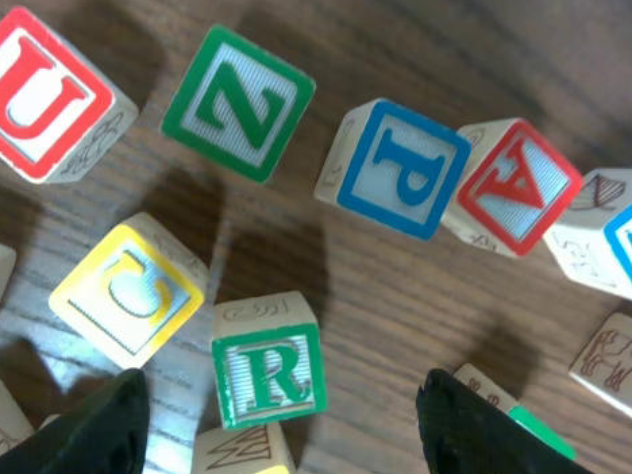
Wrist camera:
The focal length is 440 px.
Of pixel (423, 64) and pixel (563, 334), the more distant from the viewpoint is pixel (563, 334).
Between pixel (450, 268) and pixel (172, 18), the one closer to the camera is pixel (172, 18).
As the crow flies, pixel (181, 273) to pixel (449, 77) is 10.7 cm.
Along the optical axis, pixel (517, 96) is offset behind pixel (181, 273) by 4.3 cm.
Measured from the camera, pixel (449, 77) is 14.9 cm away.
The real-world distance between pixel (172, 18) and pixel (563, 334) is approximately 17.7 cm.
